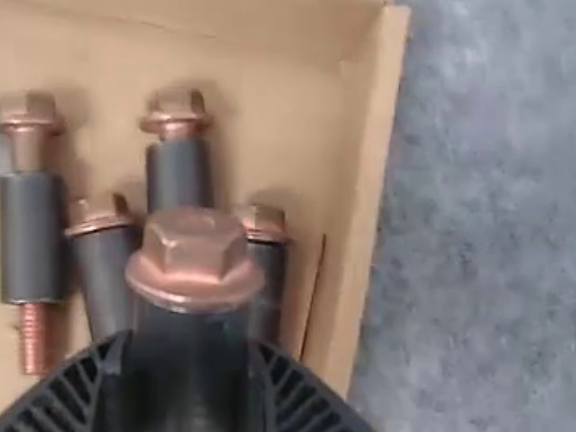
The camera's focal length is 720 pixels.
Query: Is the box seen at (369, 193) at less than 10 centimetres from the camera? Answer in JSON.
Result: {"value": false}
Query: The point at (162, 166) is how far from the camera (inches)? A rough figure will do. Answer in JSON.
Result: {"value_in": 8}
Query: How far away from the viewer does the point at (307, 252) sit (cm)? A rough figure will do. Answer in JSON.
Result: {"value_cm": 23}
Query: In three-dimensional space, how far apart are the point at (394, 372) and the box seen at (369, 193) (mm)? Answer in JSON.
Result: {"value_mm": 57}
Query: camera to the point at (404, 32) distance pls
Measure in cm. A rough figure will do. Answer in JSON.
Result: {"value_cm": 20}
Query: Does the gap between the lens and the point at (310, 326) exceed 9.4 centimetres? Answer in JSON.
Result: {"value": true}
